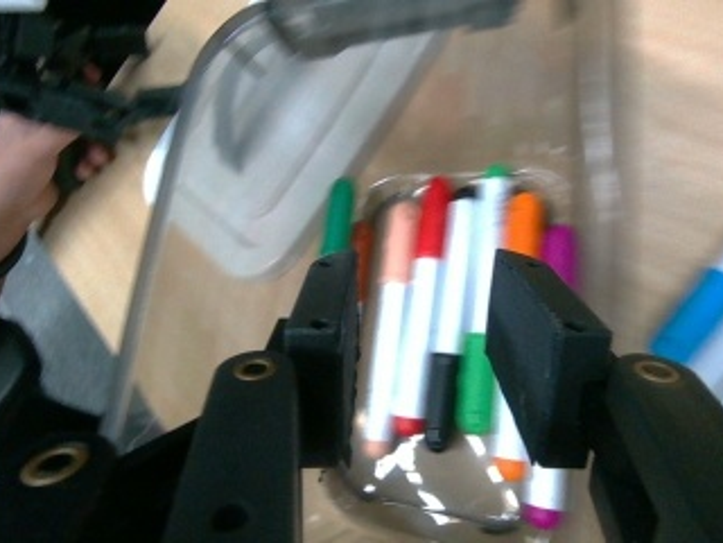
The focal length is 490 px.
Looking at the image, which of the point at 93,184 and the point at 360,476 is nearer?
the point at 360,476

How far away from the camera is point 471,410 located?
0.748 feet

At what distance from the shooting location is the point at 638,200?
0.775 feet

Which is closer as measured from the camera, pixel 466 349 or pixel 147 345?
pixel 147 345

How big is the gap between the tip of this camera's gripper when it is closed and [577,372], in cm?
4.3

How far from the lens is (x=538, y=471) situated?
211 millimetres

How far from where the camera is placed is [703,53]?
23.9 centimetres

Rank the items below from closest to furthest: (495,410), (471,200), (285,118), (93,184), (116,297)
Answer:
(495,410) < (471,200) < (285,118) < (116,297) < (93,184)

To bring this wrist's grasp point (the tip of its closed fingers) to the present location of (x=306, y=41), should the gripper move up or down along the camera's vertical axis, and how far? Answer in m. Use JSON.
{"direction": "up", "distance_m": 0.103}

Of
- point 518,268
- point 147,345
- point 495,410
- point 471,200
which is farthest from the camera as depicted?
point 471,200

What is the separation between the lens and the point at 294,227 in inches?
12.52

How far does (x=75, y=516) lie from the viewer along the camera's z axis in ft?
0.167

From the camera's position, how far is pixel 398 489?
251 millimetres

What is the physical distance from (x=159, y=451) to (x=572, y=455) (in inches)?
2.52

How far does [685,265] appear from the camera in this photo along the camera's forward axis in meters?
0.220

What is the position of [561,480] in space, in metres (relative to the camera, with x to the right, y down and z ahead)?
(0.087, 0.091, 0.210)

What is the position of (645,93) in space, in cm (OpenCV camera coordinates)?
(14.6, -9.2, 24.7)

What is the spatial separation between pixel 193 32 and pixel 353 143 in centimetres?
22.3

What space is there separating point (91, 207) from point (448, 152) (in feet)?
1.051

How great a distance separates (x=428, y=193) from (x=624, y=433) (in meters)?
0.211

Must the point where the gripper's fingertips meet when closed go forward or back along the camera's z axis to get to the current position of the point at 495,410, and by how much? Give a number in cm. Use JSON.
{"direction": "forward", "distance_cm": 11.5}

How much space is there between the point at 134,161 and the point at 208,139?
90mm

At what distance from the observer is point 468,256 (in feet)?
0.819

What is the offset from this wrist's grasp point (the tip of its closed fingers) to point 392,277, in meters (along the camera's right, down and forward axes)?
(0.004, -0.003, 0.150)

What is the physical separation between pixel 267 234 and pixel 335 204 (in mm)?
74

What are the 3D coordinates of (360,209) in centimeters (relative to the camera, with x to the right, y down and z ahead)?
(0.0, -3.9, 30.6)

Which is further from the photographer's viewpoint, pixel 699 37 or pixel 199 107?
pixel 699 37
